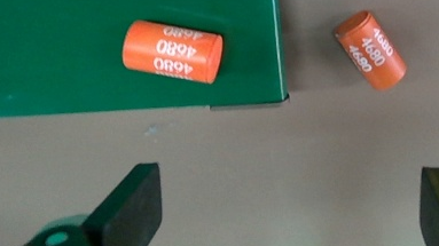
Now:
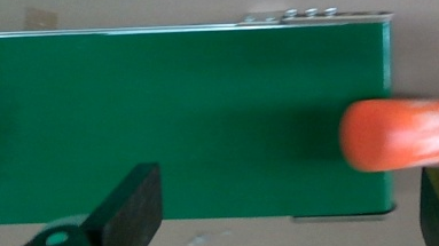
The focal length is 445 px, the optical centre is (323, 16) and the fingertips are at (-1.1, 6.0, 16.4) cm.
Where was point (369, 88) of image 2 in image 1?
[260, 11]
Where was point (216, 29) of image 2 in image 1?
out of view
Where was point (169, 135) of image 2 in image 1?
[110, 50]
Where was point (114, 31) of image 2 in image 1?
out of view
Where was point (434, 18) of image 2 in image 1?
out of view
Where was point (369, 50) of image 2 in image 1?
out of view
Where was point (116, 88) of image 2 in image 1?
[65, 16]
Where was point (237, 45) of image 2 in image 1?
out of view
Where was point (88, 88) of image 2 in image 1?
[44, 17]
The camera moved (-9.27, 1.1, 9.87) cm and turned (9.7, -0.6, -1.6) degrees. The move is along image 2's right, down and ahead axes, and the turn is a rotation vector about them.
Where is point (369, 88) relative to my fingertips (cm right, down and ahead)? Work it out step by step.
In image 1: (260, 11)
Lens distortion: small
With the camera's turn undone = (260, 11) rotated by (-9.7, 0.6, 1.6) degrees = (263, 85)
Parallax in x = 263 − 369 = -106 px
Pixels from centre = 263 − 323 = -60 px
Depth = (focal length × move right − pixels from centre × move ahead) ÷ parallax = (445 × (-9.27) − (-60) × 9.87) ÷ (-106) = (-4125.15 − (-592.2)) ÷ (-106) = -3532.95 ÷ (-106) = 33.3 cm
Right of the camera = (x − centre x) × depth ÷ focal length = (369 − 323) × 33.3 ÷ 445 = 3.4 cm
Down from the camera = (y − centre y) × depth ÷ focal length = (88 − 16) × 33.3 ÷ 445 = 5.4 cm
Offset = (right, down, depth) − fingertips = (3.4, 5.4, 33.3) − (-1.1, 6.0, 16.4) = (4.5, -0.6, 16.9) cm
If I closed now, would that point be between the fingertips? no
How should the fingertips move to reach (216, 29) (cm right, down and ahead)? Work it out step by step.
In image 1: out of view, so can't triangulate
Estimated depth ≈ 32.4 cm
Right of the camera = (x − centre x) × depth ÷ focal length = (216 − 323) × 32.4 ÷ 445 = -7.8 cm
Down from the camera = (y − centre y) × depth ÷ focal length = (29 − 16) × 32.4 ÷ 445 = 0.9 cm
Offset = (right, down, depth) − fingertips = (-7.8, 0.9, 32.4) − (-1.1, 6.0, 16.4) = (-6.7, -5.1, 16.0) cm
If I closed now, would that point be between the fingertips? no
